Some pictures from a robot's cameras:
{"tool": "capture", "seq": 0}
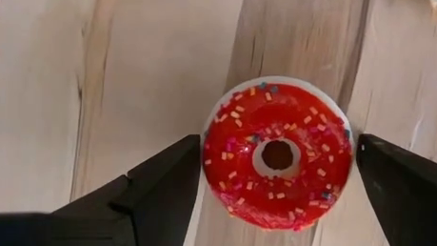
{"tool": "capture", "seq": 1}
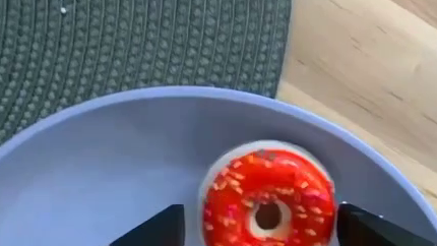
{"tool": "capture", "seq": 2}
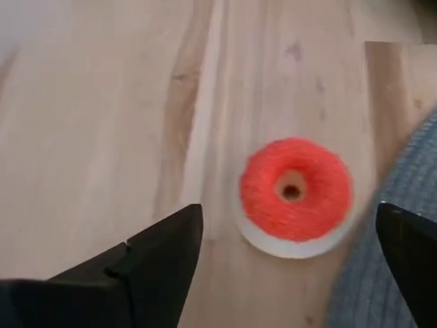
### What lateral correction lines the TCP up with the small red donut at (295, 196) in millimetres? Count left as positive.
-2

